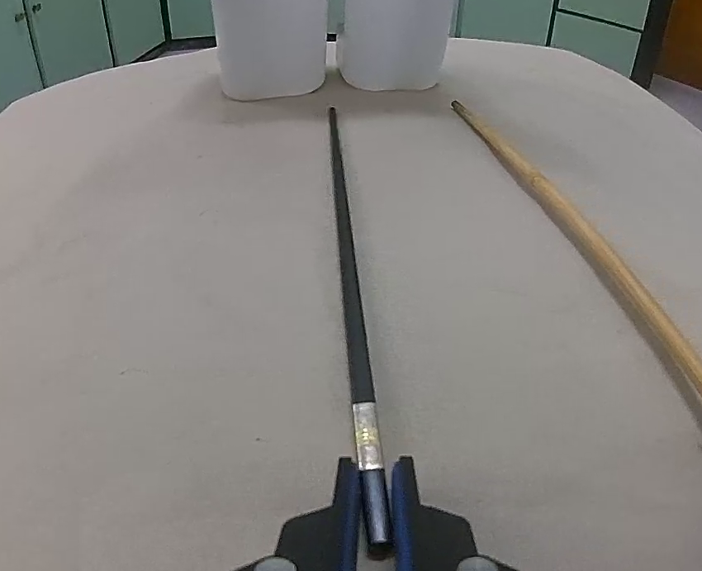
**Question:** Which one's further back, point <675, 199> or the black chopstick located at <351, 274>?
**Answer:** The farther one is point <675, 199>.

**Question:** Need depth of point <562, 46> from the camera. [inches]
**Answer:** The depth is 69.4 inches.

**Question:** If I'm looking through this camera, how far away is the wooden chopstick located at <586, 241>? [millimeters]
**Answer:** Roughly 187 millimeters.

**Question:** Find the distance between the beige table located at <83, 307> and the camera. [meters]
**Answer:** Roughly 0.165 meters from the viewpoint.

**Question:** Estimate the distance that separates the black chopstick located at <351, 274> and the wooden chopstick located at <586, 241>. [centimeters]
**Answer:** Best guess: 9.6 centimeters.

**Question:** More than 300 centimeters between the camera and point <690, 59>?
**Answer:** no

